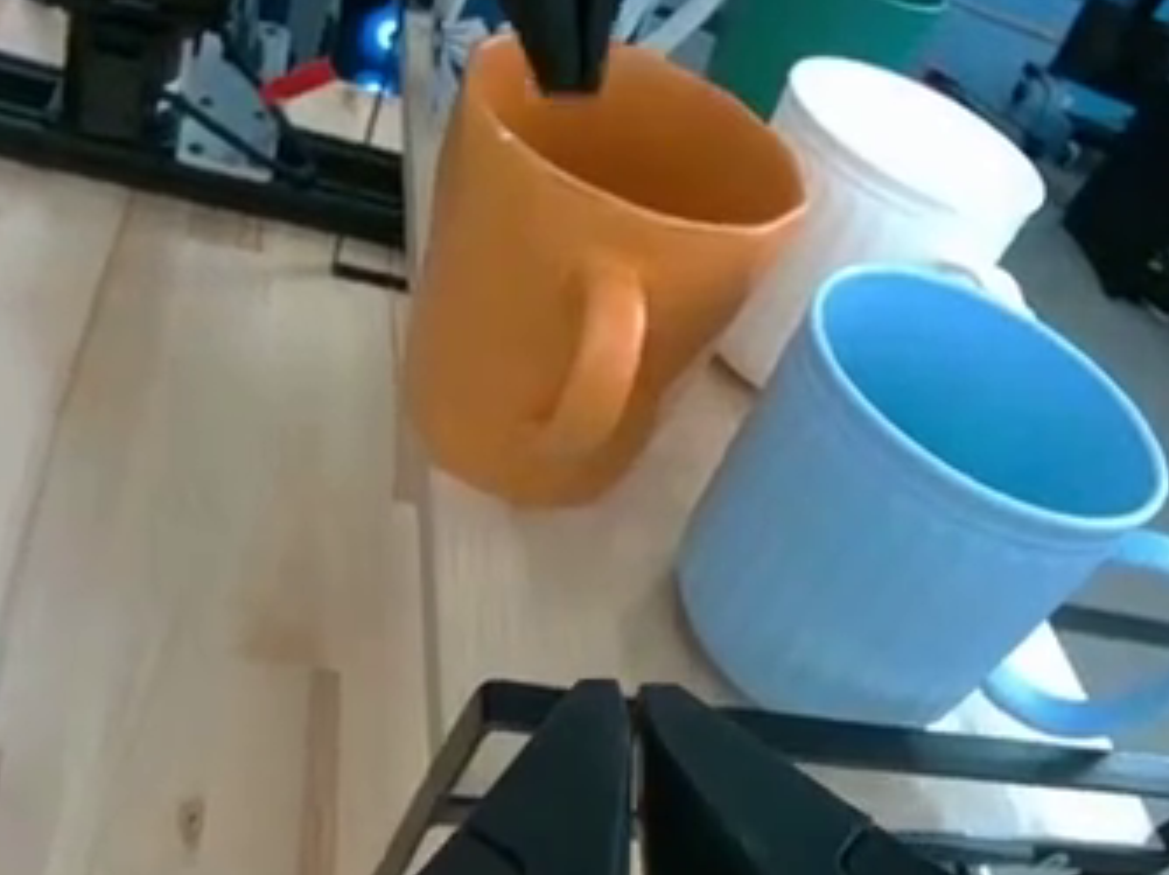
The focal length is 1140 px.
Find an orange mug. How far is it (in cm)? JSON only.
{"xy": [635, 274], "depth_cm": 24.9}
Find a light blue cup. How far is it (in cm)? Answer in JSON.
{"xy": [838, 544], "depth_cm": 24.1}
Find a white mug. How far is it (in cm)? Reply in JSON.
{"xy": [922, 183], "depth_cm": 32.2}
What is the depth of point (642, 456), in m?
0.342
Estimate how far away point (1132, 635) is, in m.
2.127
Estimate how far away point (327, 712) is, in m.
0.417
